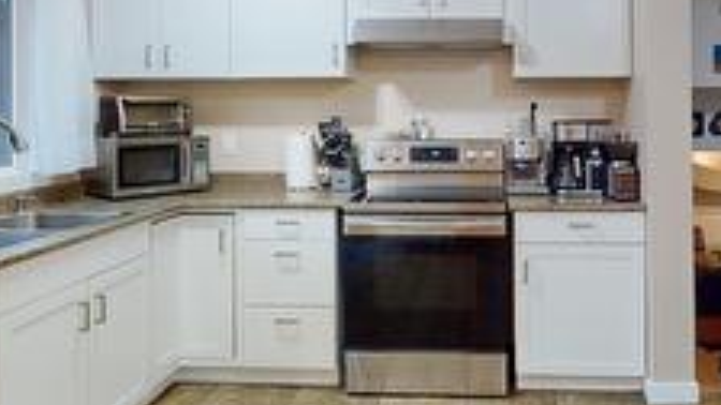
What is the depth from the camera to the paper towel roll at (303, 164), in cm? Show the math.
Edge pixels: (300, 129), (302, 192)
Physical span across the line of sight ~ 32.8 cm
Apparent span = sqrt((302 - 300)**2 + (192 - 129)**2) = 63 px
Focal length ~ 670 px
Depth = focal length * physical span / apparent span = 670 * 32.8 / 63 = 348.8 cm
